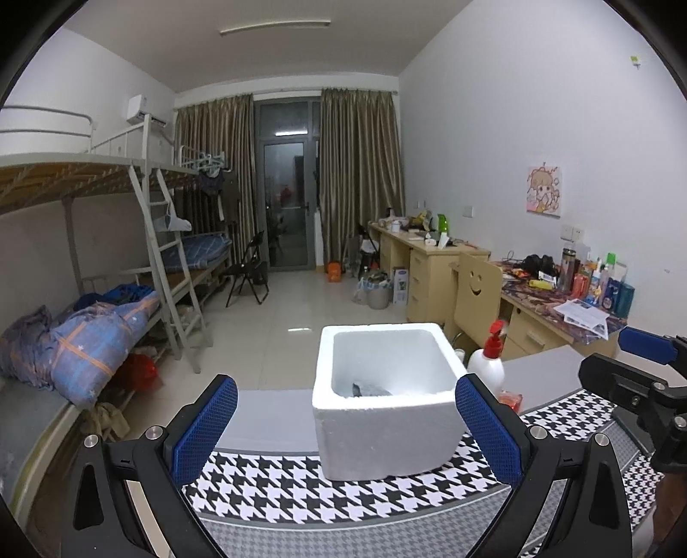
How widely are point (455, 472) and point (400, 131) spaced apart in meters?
4.101

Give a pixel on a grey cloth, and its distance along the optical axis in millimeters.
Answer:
[369, 389], 416 millimeters

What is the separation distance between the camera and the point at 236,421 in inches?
15.82

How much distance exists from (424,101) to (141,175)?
3028mm

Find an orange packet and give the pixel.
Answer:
[508, 399]

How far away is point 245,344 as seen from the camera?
2035 millimetres

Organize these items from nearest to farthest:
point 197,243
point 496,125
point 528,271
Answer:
point 528,271 → point 496,125 → point 197,243

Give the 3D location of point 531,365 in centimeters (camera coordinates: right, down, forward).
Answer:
(45.6, 16.3, 51.7)

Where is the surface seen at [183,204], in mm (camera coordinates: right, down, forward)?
(-2376, -1383, 3177)

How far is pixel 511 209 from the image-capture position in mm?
1515

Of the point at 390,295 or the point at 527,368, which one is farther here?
the point at 390,295

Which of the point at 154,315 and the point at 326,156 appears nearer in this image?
the point at 154,315

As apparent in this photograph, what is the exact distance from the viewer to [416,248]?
6.389 feet

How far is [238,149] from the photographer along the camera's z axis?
3.025 meters

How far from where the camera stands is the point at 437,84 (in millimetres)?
2034

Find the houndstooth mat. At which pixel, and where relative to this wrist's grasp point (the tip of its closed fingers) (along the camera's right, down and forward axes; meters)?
[300,489], offset (-0.061, 0.226, 0.158)

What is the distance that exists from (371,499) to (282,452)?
0.506ft

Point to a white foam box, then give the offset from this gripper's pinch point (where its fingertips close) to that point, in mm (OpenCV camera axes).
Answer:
(386, 434), offset (45, 112, 127)

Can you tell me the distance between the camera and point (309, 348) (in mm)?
2002

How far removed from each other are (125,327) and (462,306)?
5.733ft

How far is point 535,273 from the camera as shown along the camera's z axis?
1.135 metres
